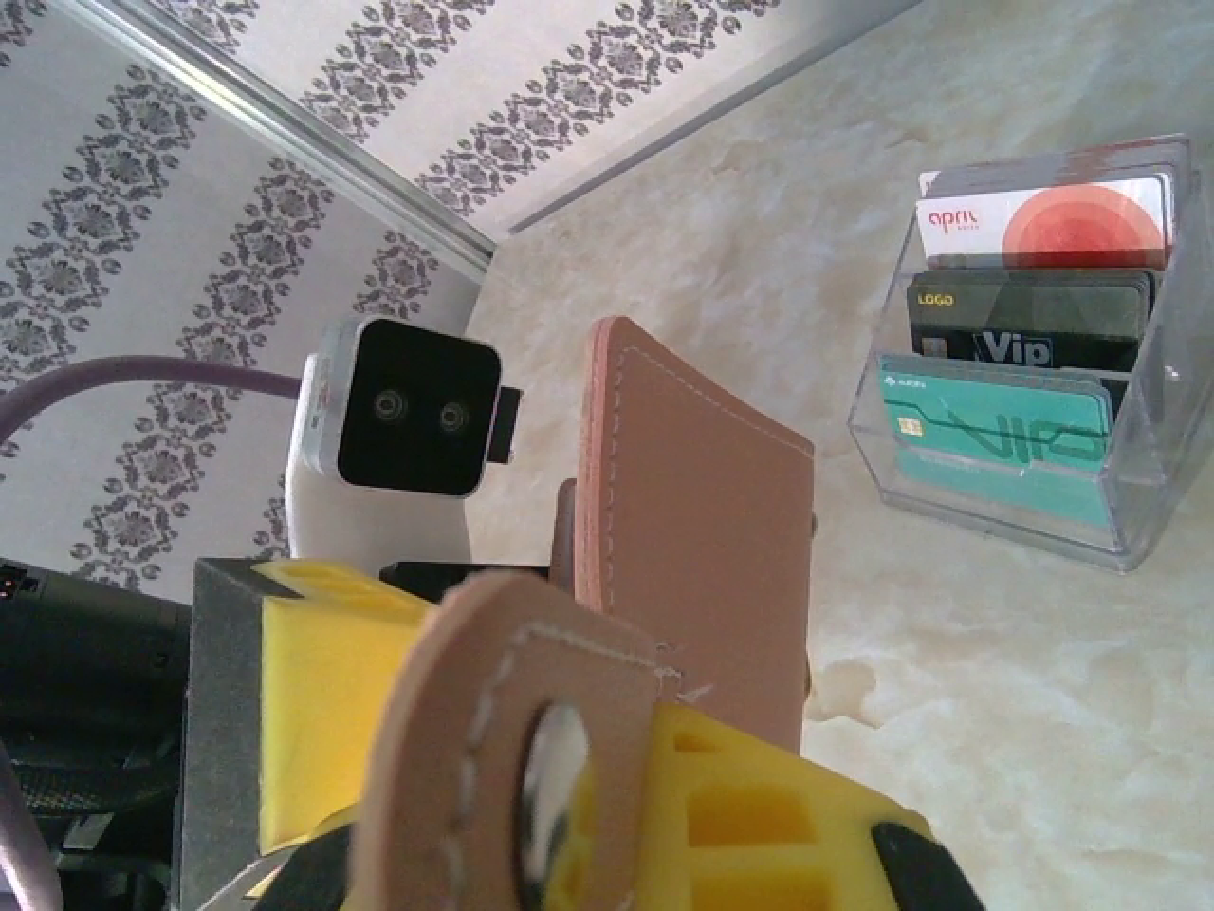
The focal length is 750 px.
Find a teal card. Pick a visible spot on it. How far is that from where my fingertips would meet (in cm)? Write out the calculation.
Where the fingertips would meet: pixel (612, 745), depth ≈ 9.3 cm
Teal card: pixel (1006, 435), depth ≈ 27.2 cm
Ahead = object depth − fingertip depth = 27.2 − 9.3 = 17.9 cm
Right of the fingertips ≈ 14.6 cm
Down from the fingertips ≈ -4.6 cm
Straight-line distance = √(ahead² + right² + down²) = √(17.9² + 14.6² + (-4.6)²) = 23.6 cm
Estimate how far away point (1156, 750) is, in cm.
23.1
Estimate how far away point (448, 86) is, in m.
0.678
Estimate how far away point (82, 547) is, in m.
0.624
